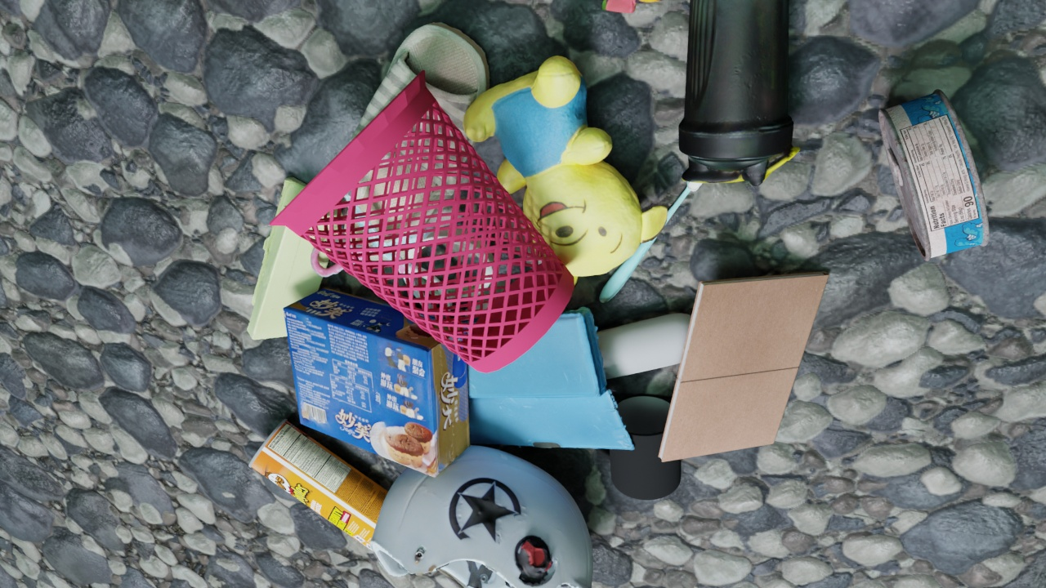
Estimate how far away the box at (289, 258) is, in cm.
86.0
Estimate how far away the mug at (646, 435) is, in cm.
84.0
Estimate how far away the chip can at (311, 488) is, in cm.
99.1
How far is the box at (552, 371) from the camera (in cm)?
80.6
